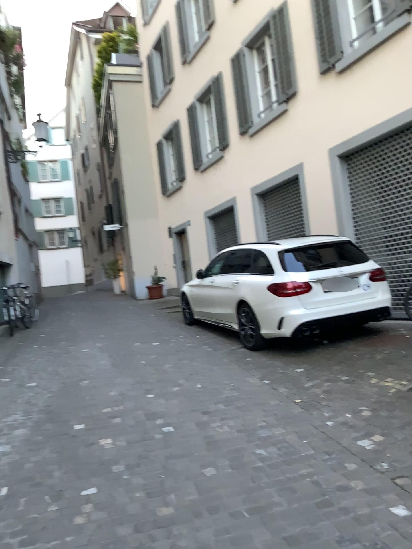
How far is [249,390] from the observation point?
4410 mm

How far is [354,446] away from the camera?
3.07 metres

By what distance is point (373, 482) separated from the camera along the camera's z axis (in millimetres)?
2602

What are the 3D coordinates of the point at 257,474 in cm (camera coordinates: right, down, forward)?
(32, 125, 278)

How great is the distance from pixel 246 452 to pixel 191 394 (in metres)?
1.38

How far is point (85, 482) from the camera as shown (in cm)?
285

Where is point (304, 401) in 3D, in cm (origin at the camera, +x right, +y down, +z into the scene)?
(87, 116, 399)

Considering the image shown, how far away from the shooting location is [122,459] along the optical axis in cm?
313

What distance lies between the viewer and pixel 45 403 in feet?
14.6

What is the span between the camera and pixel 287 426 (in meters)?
3.48

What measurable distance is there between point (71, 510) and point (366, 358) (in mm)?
3318

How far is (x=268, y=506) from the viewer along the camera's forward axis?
8.00ft

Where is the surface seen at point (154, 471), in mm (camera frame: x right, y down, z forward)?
(-323, 1298, 2920)

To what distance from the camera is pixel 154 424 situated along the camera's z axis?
12.2ft
